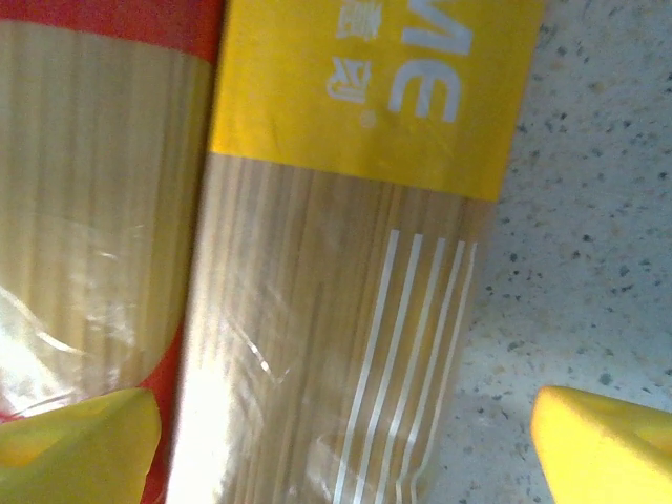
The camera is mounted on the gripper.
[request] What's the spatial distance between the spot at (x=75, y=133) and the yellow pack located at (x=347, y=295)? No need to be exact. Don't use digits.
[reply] Eighty-three millimetres.
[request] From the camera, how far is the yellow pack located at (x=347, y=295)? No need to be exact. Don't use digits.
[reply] One hundred one millimetres.
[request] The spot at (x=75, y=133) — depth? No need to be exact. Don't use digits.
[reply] One hundred seven millimetres.
